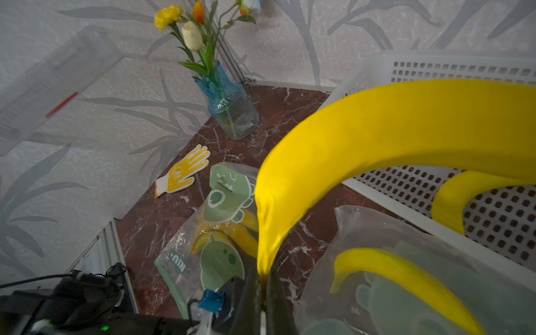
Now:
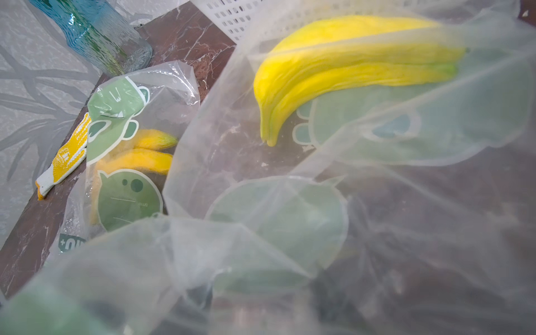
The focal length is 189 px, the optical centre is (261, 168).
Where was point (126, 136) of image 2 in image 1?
[234, 219]
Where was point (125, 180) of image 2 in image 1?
[225, 250]
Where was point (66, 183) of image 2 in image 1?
[174, 196]
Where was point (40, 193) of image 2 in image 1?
[157, 193]
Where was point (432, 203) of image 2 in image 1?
out of view
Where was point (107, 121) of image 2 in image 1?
[222, 194]
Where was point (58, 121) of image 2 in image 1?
[178, 137]
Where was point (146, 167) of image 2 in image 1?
[240, 247]
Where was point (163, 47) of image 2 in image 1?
[268, 122]
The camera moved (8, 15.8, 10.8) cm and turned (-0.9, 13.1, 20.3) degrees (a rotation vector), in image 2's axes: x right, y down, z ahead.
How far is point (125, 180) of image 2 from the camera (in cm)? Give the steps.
Same point in image 1: (225, 250)
Lens distortion: small, but non-square pixels can throw off triangulation
Depth ≈ 24.2 cm
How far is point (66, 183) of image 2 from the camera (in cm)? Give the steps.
Same point in image 1: (174, 196)
Lens distortion: small
Without the rotation = (174, 196) rotated by (0.9, -13.1, -20.3) degrees = (134, 237)
Shift in x = 134 − 66 = 68 px
Pixels from centre = 134 − 261 = -127 px
Depth = (focal length × move right − pixels from centre × move ahead) ÷ shift = (189 × 8 − (-127) × 10.8) ÷ 68 = (1512 − (-1371.6)) ÷ 68 = 2883.6 ÷ 68 = 42.4 cm
